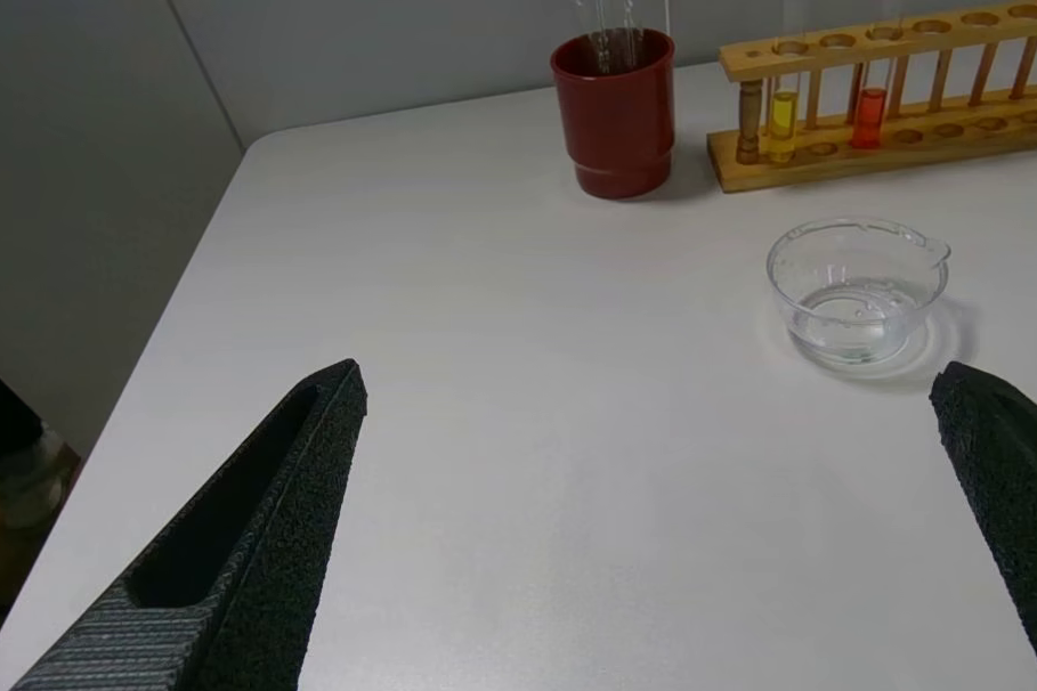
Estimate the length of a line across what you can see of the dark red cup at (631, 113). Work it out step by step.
Real size ≈ 7.3 cm
Edges: (562, 120), (672, 110)
Size in the image = √((672 - 562)² + (120 - 110)²) = 110 px
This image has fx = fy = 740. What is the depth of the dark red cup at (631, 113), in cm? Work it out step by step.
Distance = focal length × real size / size in the image = 740 × 7.3 / 110 = 49.1 cm
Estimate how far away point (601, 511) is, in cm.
33.7
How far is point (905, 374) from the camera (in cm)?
36.7
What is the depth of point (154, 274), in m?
0.796
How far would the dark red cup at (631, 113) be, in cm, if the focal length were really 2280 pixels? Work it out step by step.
Distance = focal length × real size / size in the image = 2280 × 7.3 / 110 = 151.3 cm
